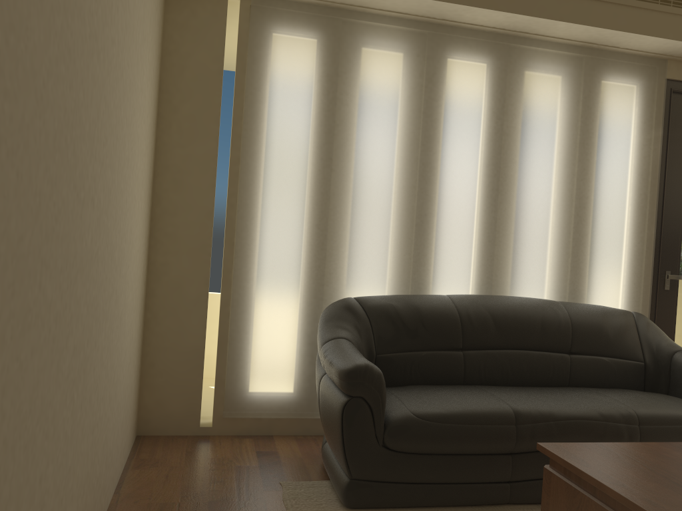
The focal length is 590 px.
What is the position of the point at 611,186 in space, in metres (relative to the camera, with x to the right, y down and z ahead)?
(1.82, -0.46, 3.97)

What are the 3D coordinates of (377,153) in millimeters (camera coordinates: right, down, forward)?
(227, -627, 3621)

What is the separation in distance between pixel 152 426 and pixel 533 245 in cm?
261

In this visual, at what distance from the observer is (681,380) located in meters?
3.41

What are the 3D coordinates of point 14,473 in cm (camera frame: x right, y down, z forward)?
(-65, 43, 117)

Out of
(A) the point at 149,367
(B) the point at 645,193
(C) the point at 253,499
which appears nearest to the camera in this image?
(C) the point at 253,499

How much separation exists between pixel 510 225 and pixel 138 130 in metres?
2.36

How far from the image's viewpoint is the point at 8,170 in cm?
103

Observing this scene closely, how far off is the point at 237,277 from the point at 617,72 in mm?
2849

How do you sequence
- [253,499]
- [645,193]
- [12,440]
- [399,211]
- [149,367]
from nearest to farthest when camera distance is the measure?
[12,440] → [253,499] → [149,367] → [399,211] → [645,193]

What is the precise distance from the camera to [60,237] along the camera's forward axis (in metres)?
1.40

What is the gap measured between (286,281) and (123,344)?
1.14 meters

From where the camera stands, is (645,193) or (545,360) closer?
(545,360)

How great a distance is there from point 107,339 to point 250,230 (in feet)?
4.65

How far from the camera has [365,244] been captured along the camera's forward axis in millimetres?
3617

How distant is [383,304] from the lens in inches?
131

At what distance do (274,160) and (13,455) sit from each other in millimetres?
2530

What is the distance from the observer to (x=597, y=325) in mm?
3518

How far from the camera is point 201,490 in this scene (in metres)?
2.68

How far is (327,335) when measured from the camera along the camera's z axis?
315cm

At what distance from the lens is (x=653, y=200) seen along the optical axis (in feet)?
13.3

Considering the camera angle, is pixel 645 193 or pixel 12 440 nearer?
pixel 12 440
